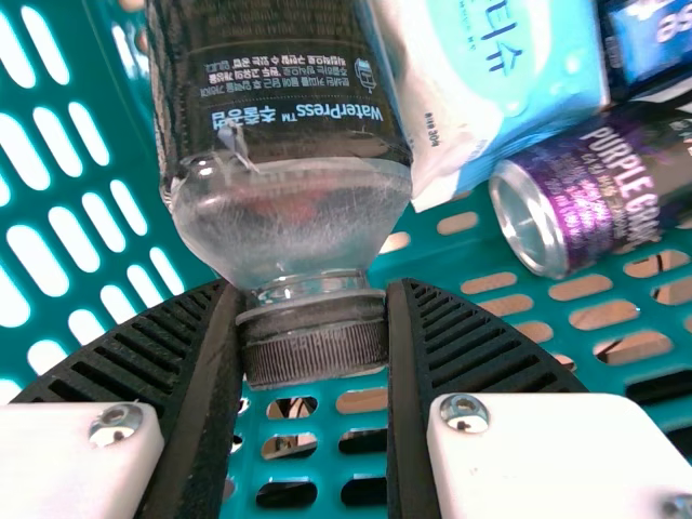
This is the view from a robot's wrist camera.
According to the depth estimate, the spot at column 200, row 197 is 97 millimeters from the camera.
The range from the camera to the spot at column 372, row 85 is 112 millimeters.
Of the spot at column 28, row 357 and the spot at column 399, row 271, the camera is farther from the spot at column 399, row 271.
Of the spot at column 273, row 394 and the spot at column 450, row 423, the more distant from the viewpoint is the spot at column 273, row 394.
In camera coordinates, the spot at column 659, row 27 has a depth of 164 millimeters.
